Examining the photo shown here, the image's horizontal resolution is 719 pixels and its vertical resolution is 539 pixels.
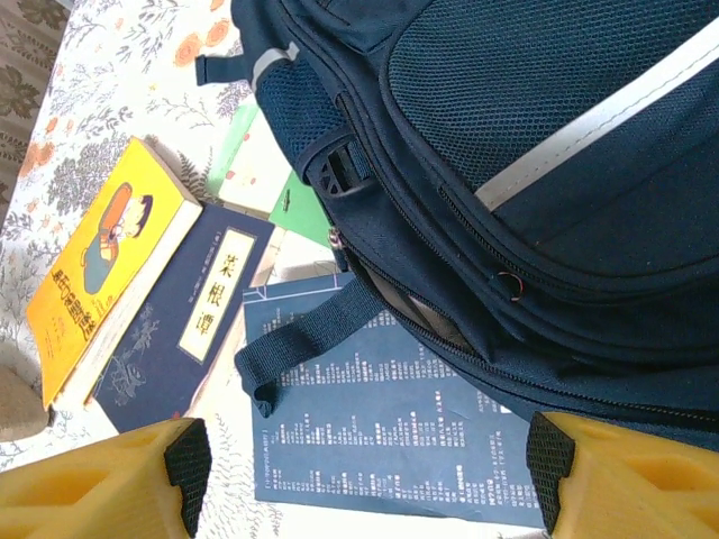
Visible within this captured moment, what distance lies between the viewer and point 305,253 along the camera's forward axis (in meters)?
0.286

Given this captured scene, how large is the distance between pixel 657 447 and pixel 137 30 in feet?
1.930

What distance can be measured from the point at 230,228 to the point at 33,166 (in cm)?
38.3

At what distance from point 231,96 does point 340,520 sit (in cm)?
33.4

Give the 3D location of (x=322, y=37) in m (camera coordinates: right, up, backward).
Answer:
(-0.022, 0.126, -0.237)

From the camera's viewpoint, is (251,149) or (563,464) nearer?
(563,464)

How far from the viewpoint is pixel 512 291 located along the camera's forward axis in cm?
16.2

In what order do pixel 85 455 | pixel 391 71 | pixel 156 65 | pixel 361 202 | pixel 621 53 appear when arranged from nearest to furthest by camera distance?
pixel 85 455, pixel 621 53, pixel 391 71, pixel 361 202, pixel 156 65

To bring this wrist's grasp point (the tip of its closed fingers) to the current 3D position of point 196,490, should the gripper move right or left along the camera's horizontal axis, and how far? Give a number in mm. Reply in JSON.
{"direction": "left", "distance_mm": 35}

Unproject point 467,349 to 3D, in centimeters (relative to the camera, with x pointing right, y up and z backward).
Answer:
(4.5, -3.4, -18.6)

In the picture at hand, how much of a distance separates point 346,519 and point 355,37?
10.17 inches

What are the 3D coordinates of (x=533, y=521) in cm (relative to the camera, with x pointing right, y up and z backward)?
(7.5, -11.1, -19.1)

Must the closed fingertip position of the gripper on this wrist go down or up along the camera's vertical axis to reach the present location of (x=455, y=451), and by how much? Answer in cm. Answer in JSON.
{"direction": "down", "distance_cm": 5.2}

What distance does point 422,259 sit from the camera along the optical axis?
0.634 ft

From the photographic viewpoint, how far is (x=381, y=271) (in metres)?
0.213

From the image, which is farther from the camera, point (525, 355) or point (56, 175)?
point (56, 175)

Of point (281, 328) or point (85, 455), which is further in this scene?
point (281, 328)

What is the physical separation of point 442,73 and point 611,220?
0.093 m

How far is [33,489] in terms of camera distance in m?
0.065

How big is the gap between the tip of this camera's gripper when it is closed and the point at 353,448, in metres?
0.152

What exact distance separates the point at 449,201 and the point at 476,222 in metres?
0.015

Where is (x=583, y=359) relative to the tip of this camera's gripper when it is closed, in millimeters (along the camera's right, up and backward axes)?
(75, 4, -56)

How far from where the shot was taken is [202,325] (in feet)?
1.021

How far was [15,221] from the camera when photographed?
520 mm

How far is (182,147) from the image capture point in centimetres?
39.3

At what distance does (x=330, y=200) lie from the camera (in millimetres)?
231

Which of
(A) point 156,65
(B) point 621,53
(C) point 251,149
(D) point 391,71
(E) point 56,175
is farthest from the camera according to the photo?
(E) point 56,175
